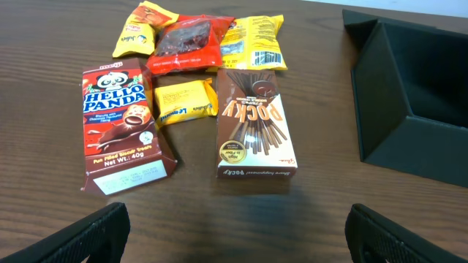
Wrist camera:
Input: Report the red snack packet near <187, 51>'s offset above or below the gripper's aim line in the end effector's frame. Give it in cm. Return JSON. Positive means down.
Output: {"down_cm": -3.0}
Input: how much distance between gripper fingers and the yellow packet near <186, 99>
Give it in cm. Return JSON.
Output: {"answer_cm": 19.2}
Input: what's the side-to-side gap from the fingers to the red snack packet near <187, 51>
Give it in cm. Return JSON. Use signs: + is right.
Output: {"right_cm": -6.3}
